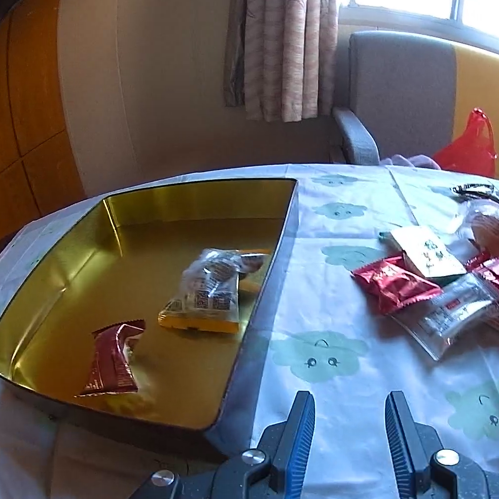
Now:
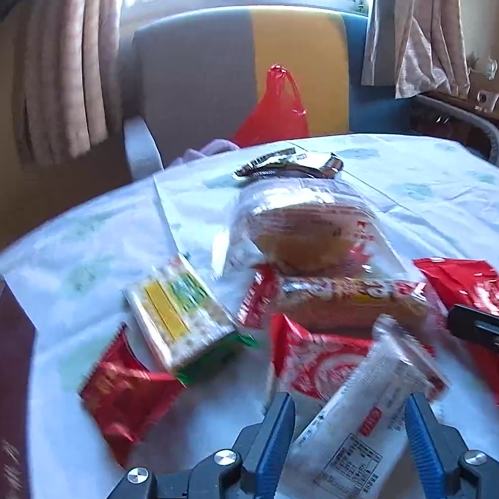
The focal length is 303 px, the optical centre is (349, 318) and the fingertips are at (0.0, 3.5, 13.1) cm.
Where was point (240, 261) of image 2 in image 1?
[462, 240]
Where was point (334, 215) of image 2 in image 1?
out of view
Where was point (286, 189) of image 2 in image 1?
out of view
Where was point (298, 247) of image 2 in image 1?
out of view
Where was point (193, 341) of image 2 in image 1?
[440, 270]
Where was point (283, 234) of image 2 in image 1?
[493, 233]
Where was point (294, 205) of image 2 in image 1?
out of view
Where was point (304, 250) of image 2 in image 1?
out of view
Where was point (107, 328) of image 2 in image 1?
[368, 246]
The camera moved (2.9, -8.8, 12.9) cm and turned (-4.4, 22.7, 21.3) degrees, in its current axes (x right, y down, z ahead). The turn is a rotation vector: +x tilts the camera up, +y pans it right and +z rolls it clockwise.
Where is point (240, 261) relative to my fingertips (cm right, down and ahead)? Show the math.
Same point in image 1: (462, 240)
Lens distortion: too large to triangulate
Depth ≈ 17.9 cm
Right of the camera ≈ -6.8 cm
Down from the camera ≈ -3.6 cm
From the fingertips = (right, down, depth) − fingertips = (-6.8, -3.6, 17.9) − (0.0, 3.5, 13.1) = (-6.8, -7.1, 4.8) cm
If I closed now, would that point be between the fingertips? no
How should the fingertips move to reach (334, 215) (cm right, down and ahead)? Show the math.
Same point in image 1: out of view, so can't triangulate
Depth ≈ 17.3 cm
Right of the camera ≈ -0.9 cm
Down from the camera ≈ -6.1 cm
From the fingertips = (right, down, depth) − fingertips = (-0.9, -6.1, 17.3) − (0.0, 3.5, 13.1) = (-0.9, -9.6, 4.2) cm
If I closed now, would that point be between the fingertips? no
